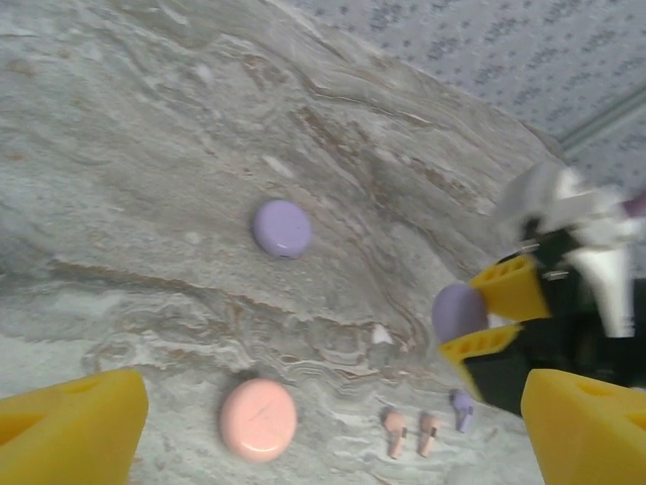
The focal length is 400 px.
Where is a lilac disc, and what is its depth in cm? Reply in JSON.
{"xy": [281, 224], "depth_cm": 31.9}
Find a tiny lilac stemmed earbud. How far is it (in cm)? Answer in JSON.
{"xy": [460, 399], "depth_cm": 36.6}
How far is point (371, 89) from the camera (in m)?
0.52
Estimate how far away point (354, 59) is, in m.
0.52
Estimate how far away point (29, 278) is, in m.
0.23
